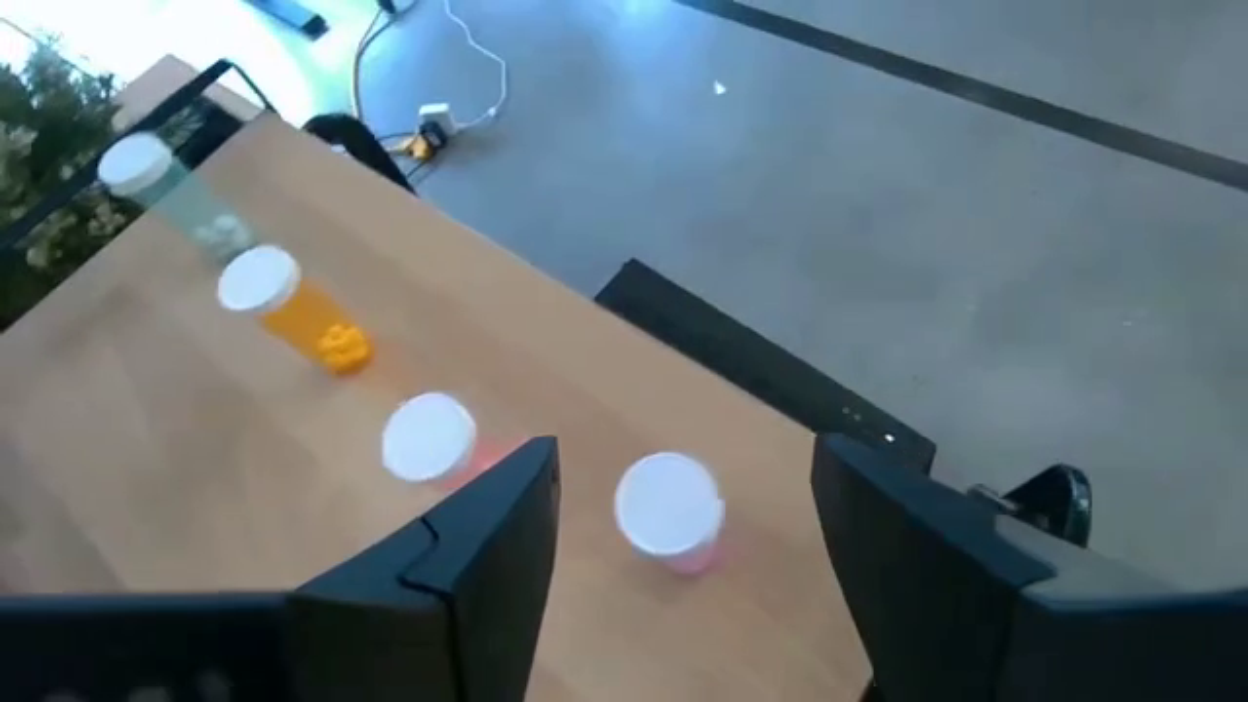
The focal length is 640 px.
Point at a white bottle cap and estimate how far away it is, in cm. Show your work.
Pixel: (137, 158)
Opposite edges: (110, 187), (158, 139)
Size in the image = √((158 − 110)² + (187 − 139)²) = 68 px
Real size ≈ 2.7 cm
Depth = focal length × real size / size in the image = 640 × 2.7 / 68 = 25.4 cm
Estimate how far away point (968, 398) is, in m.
1.19
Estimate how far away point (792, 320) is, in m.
1.32
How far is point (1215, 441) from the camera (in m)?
1.10
